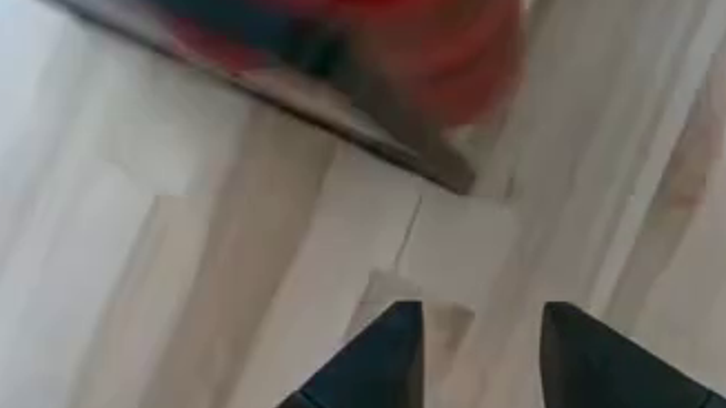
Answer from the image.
Say how far the point at [613, 300] is from the point at [94, 218]. (in cm)
Answer: 22.0 centimetres.
If you measured straight from the point at [356, 209] to the point at [656, 207] with a ruler, what would you get? (in cm)
Answer: 11.6 centimetres.
Find the distance between the point at [14, 331] and the camera. (in cm)
Answer: 32.7 centimetres.
Which is further into the scene, the point at [576, 176] or the point at [94, 218]?
Answer: The point at [94, 218].
Looking at this photo, what's the depth of the point at [356, 209]? (in cm)
Answer: 29.2 centimetres.
